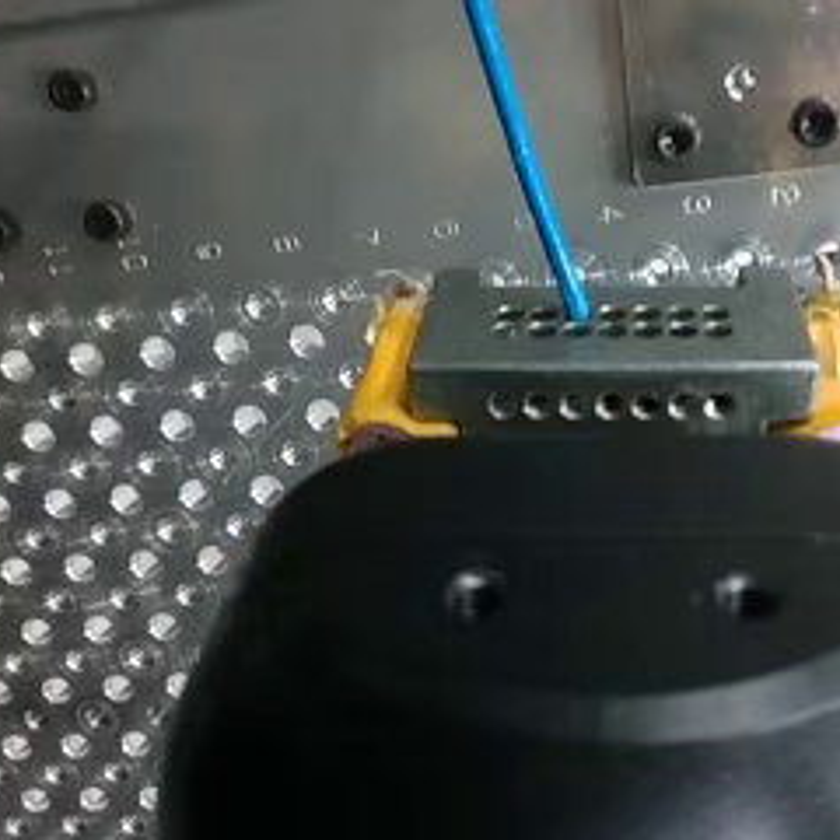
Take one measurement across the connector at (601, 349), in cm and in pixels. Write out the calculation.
Real size ≈ 4.8 cm
Edges: (414, 349), (810, 349)
Size in pixels = 810 - 414 = 396 px
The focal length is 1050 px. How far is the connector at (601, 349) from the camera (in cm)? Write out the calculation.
Distance from the camera = focal length * real size / size in pixels = 1050 * 4.8 / 396 = 12.7 cm
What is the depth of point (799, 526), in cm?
8.4
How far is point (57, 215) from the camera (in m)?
0.26
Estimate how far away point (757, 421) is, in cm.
12.9
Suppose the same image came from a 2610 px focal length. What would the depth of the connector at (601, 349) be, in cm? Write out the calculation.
Distance from the camera = focal length * real size / size in pixels = 2610 * 4.8 / 396 = 31.6 cm
